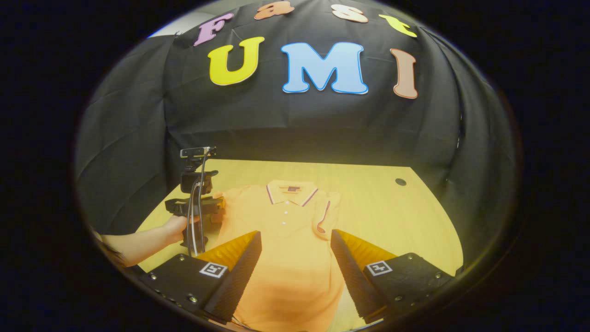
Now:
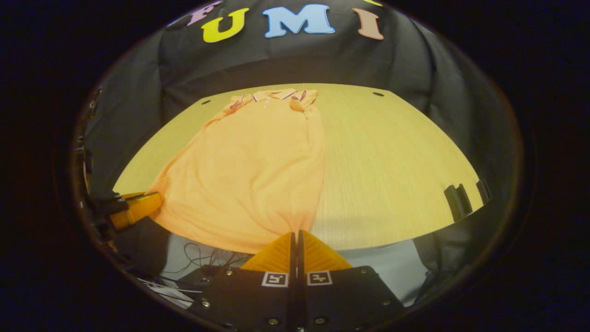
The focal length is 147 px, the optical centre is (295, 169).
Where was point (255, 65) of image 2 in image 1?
[270, 133]
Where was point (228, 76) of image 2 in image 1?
[238, 140]
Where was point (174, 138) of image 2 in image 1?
hidden
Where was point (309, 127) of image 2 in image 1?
[332, 272]
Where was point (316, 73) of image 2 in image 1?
[338, 150]
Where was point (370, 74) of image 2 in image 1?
[394, 151]
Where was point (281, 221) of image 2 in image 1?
out of view
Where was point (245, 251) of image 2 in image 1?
out of view
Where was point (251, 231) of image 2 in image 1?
out of view
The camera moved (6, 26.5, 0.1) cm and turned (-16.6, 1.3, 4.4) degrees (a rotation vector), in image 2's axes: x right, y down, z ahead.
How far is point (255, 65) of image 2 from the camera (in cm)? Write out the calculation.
Same point in image 1: (270, 133)
Lens distortion: too large to triangulate
Estimated depth ≈ 56.2 cm
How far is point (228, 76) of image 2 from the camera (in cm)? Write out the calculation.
Same point in image 1: (238, 140)
Lens distortion: too large to triangulate
Estimated depth ≈ 59.9 cm
